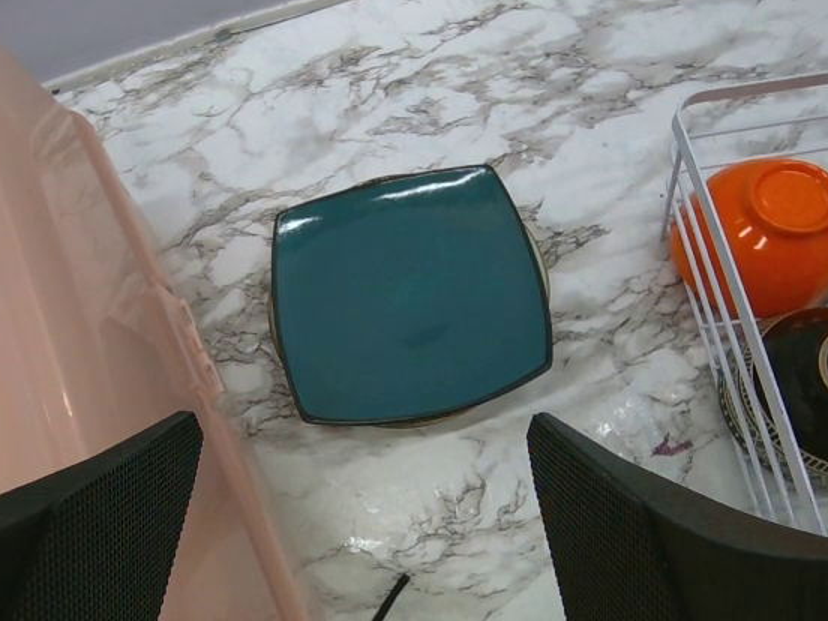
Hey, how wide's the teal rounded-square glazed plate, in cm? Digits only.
19.1
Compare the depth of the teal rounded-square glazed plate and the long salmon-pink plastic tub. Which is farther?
teal rounded-square glazed plate
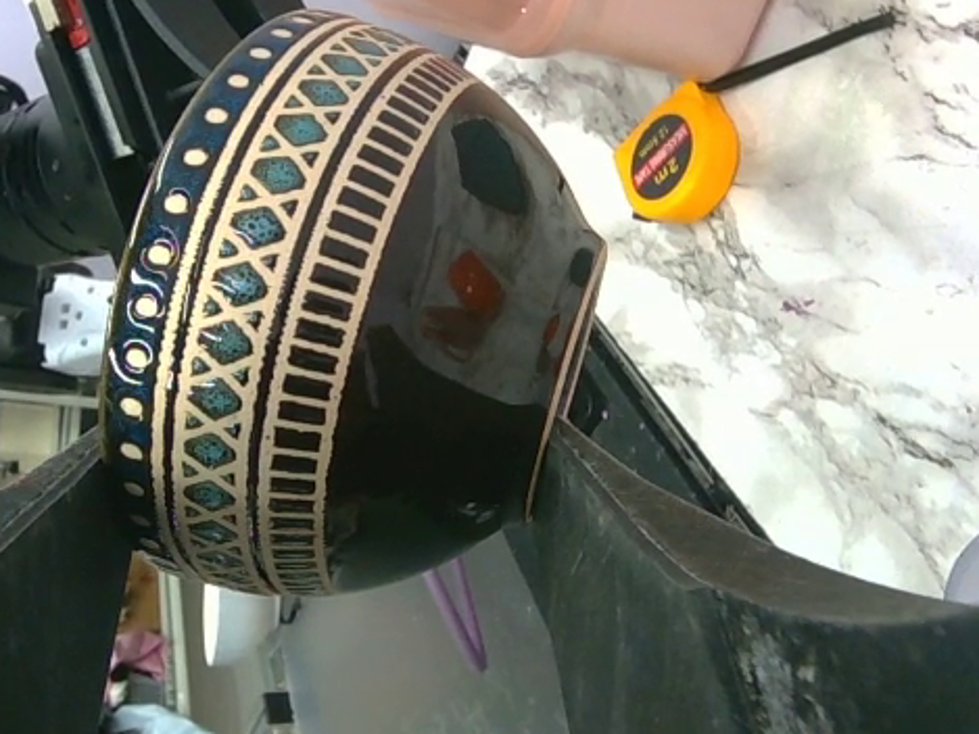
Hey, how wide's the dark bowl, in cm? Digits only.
7.2
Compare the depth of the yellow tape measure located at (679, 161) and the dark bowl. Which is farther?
yellow tape measure
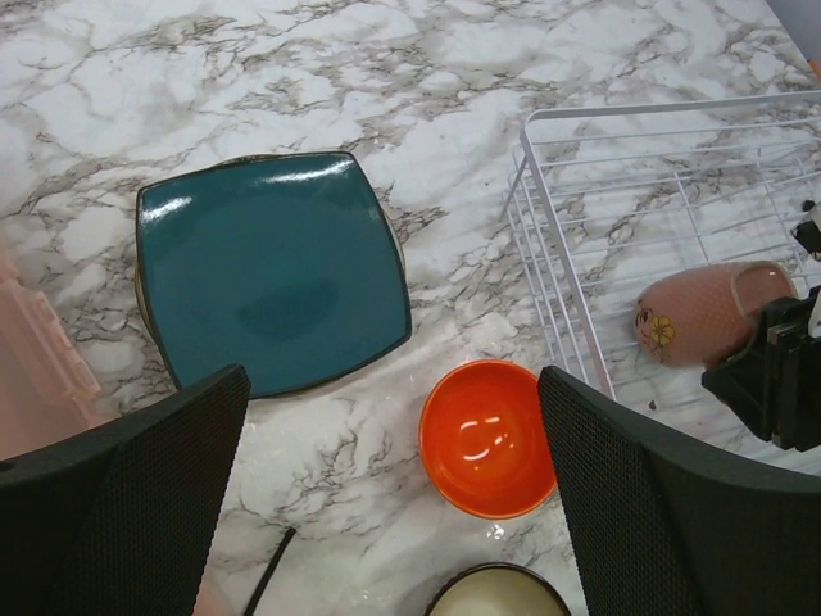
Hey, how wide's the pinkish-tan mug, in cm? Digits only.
6.9
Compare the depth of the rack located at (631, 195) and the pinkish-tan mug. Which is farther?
rack
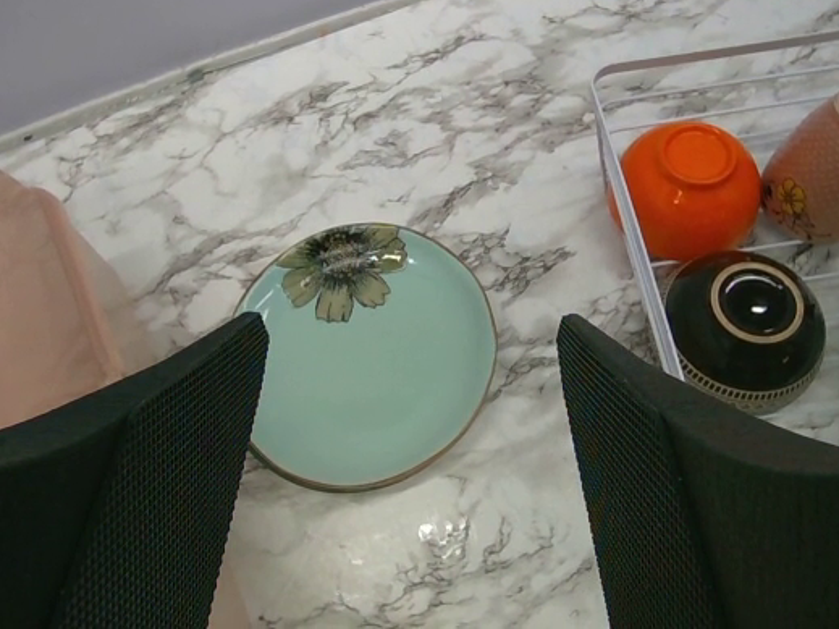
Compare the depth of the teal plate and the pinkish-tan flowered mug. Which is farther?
teal plate
